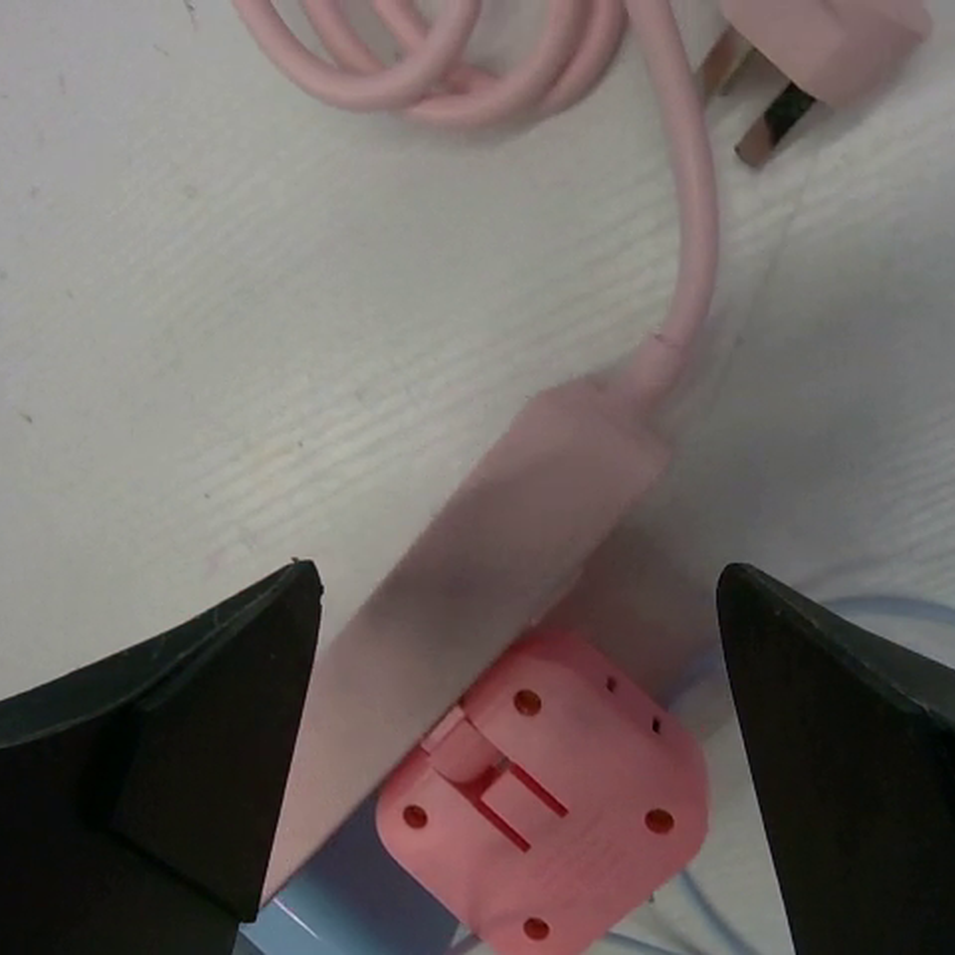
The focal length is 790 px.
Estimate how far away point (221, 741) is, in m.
0.101
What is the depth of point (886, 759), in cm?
8.0
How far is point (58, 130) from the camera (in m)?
0.201
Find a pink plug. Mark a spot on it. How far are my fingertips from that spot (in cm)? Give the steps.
Where the fingertips would meet: at (518, 584), depth ≈ 14.9 cm
Pink plug: at (552, 800), depth ≈ 16.3 cm
Ahead = object depth - fingertip depth = 16.3 - 14.9 = 1.4 cm
Right of the fingertips ≈ 0.7 cm
Down from the fingertips ≈ 4.7 cm
Distance = √(ahead² + right² + down²) = √(1.4² + 0.7² + 4.7²) = 5.0 cm
